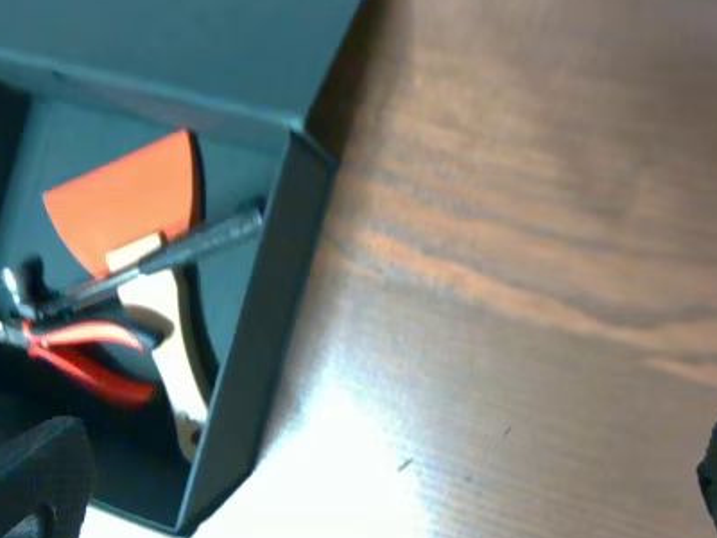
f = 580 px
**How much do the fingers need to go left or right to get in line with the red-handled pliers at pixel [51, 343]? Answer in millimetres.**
177 to the left

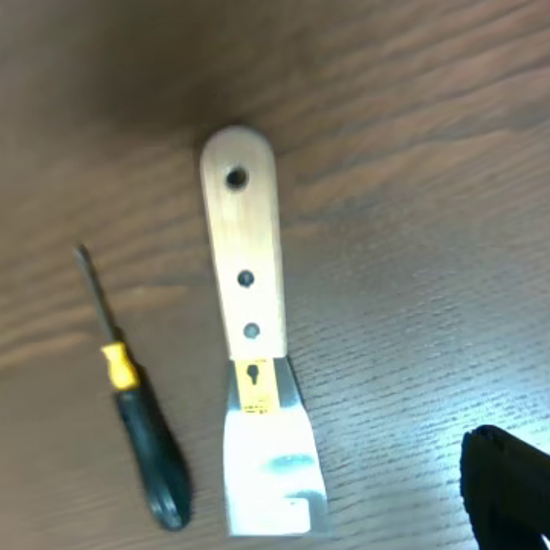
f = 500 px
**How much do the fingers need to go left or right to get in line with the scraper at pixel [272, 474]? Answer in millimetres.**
26 to the right

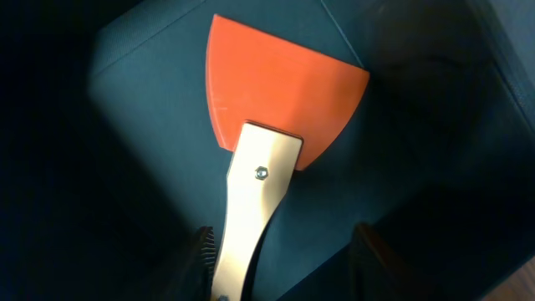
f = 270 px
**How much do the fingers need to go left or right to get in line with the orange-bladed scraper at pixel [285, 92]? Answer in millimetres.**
11 to the right

